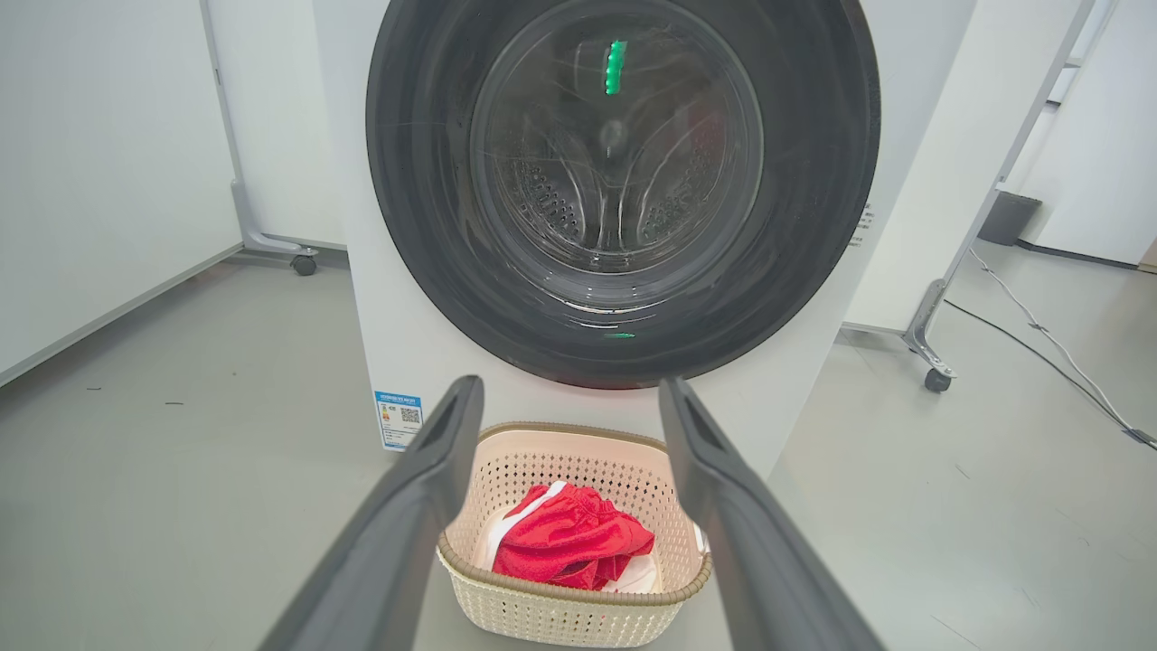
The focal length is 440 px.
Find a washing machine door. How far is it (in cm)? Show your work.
Location: (813, 181)
Endpoints: (376, 194), (867, 194)
Span in pixels = 867 − 376 = 491 px
True span ≈ 45.0 cm
Depth = focal length × true span / span in pixels = 440 × 45.0 / 491 = 40.3 cm
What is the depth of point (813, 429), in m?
0.91
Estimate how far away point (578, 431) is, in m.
0.57
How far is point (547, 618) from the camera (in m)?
0.42
